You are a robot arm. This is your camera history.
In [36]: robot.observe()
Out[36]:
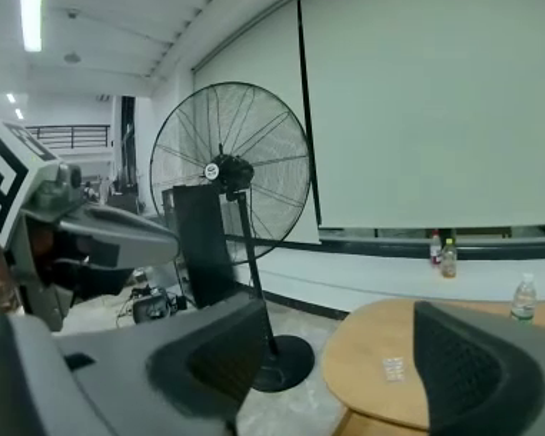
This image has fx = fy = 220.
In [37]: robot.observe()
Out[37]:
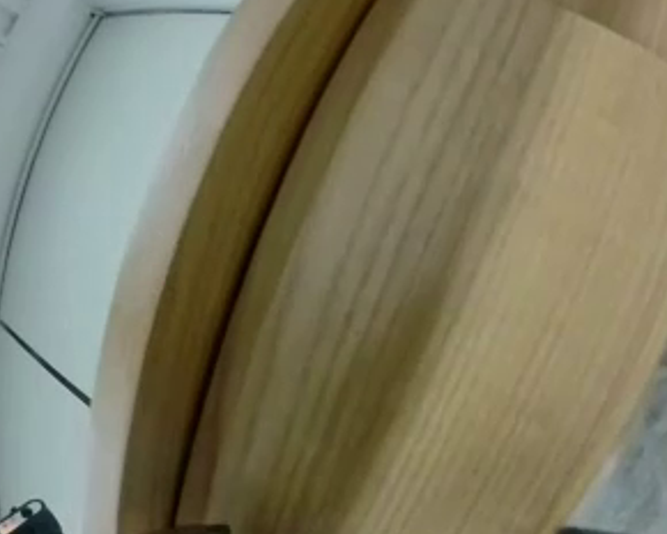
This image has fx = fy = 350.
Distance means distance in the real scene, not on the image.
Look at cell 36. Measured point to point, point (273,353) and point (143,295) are 147 cm apart.
